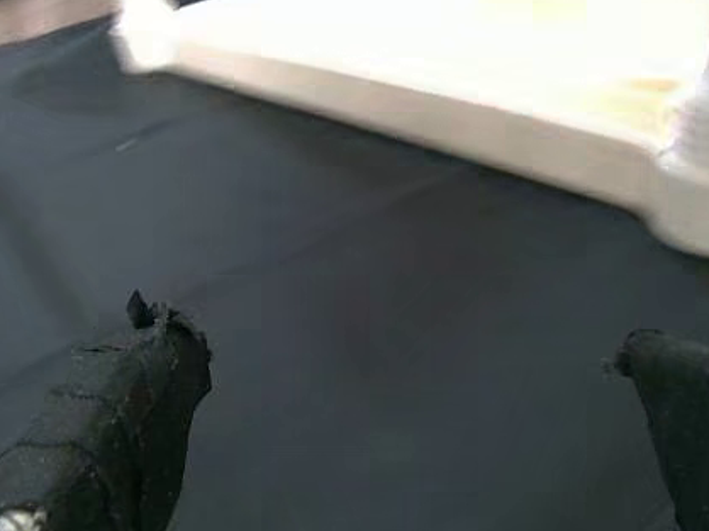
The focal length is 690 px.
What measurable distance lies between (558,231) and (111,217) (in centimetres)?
22.5

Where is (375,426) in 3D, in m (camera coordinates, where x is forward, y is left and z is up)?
(0.222, -0.007, -0.052)

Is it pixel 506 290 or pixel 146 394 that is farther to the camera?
pixel 506 290

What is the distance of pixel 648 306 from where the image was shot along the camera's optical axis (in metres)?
0.26

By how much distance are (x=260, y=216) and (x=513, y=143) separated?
0.440 ft

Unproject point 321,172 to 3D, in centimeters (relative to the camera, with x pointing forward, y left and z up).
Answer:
(38.3, 1.8, 5.1)

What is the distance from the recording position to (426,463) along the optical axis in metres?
0.21

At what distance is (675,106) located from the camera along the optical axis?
0.28 m

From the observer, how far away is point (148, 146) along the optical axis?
0.44m

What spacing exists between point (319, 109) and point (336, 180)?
10.3 centimetres

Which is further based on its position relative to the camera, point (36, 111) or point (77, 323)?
point (36, 111)

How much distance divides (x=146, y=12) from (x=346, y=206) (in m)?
0.33

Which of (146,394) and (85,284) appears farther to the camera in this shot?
(85,284)

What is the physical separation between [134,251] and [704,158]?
25.4cm

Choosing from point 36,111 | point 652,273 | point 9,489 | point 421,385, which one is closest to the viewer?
point 9,489

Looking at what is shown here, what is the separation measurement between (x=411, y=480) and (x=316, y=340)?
7.5cm

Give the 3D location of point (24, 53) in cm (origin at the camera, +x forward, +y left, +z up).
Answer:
(66.8, 31.6, 20.3)

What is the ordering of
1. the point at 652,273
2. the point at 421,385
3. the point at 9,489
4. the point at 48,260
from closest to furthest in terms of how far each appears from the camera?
the point at 9,489 < the point at 421,385 < the point at 652,273 < the point at 48,260

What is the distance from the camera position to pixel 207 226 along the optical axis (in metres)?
0.34

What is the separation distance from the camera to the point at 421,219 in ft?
1.08

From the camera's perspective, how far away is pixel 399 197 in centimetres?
34.9

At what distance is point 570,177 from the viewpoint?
0.33 meters

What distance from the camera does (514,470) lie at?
20.2 cm
